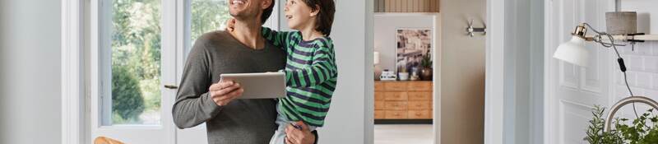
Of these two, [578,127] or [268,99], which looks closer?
[268,99]

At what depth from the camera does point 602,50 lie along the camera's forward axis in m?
3.46

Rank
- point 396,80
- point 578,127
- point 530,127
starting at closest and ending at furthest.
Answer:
point 578,127, point 530,127, point 396,80

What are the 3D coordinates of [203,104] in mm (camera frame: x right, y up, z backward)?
(-329, -86, -2205)

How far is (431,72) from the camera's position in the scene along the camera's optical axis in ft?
40.0

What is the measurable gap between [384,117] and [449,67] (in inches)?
160

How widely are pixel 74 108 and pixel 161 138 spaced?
1.75ft

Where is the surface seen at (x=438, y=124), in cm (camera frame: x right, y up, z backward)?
(109, -52, -837)

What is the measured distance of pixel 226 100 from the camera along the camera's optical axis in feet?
7.06

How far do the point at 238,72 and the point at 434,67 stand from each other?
628 centimetres

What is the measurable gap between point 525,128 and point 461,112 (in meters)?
3.36

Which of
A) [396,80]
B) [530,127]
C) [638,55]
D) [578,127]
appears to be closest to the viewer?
[638,55]

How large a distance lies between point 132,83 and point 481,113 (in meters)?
4.03

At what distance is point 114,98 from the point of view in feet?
16.6

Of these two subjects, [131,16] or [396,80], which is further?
[396,80]

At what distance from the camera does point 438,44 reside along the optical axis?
8.08 meters

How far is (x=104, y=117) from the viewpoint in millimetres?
5047

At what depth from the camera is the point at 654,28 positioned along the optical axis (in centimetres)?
293

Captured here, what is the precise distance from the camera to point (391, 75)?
40.0ft

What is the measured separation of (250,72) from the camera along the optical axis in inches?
89.6

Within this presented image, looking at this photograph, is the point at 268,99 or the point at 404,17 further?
the point at 404,17

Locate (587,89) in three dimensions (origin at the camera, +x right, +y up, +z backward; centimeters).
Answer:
(113, -8, -367)

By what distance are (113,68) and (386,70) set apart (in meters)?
7.77
